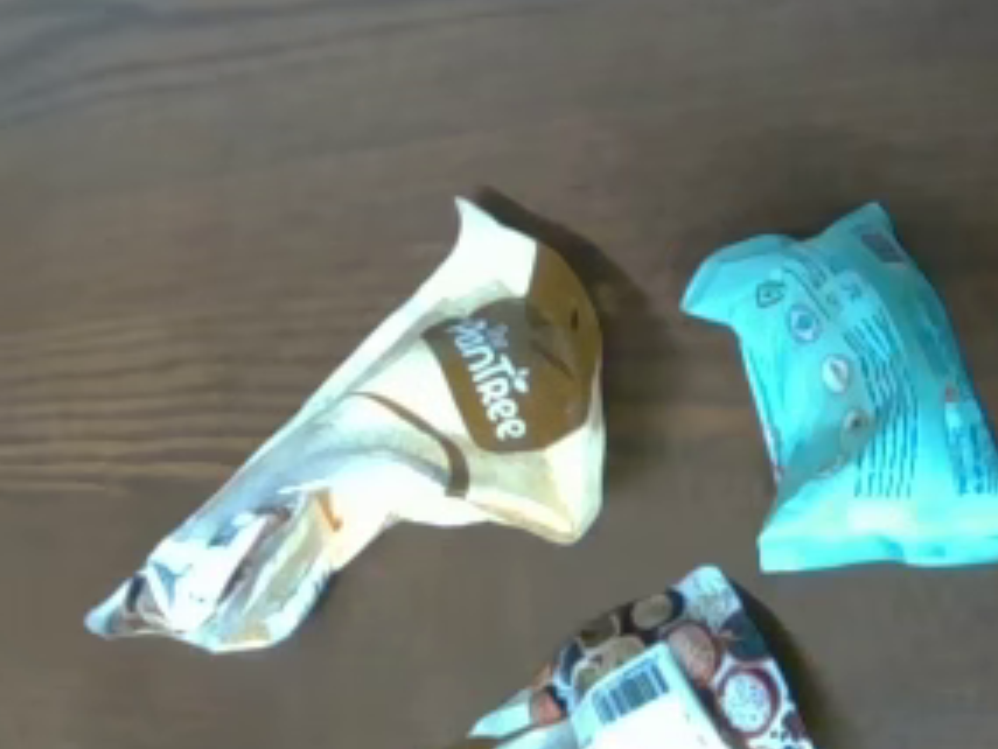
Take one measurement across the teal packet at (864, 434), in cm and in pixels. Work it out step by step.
Real size ≈ 10.2 cm
Edge pixels: (806, 241), (903, 563)
Apparent size = √((903 - 806)² + (563 - 241)²) = 336 px
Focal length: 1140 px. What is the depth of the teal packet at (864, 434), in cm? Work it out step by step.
Distance from the camera = focal length · real size / apparent size = 1140 · 10.2 / 336 = 34.6 cm
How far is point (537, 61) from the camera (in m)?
0.46
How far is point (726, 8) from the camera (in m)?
0.43
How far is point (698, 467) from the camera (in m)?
0.39
